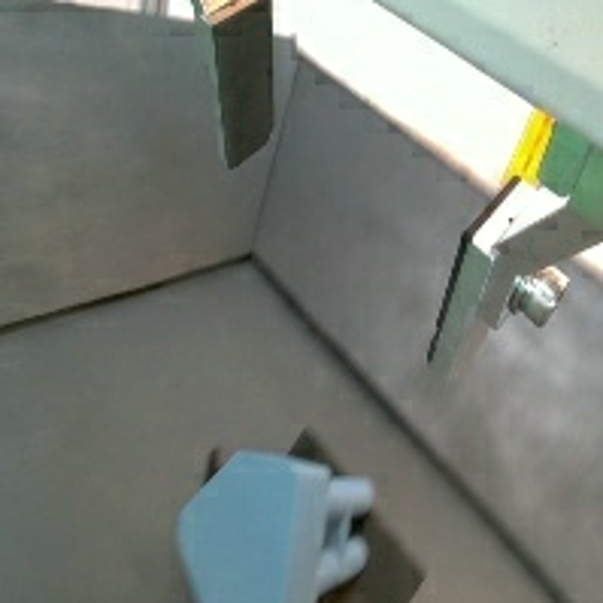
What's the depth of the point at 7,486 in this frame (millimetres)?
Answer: about 310 millimetres
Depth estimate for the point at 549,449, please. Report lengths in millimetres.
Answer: about 415 millimetres
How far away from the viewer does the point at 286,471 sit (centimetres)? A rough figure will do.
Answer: about 21 centimetres
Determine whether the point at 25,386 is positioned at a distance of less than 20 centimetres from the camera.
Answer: no
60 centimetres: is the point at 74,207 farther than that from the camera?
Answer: no
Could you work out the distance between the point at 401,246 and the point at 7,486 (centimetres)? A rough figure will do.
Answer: about 39 centimetres
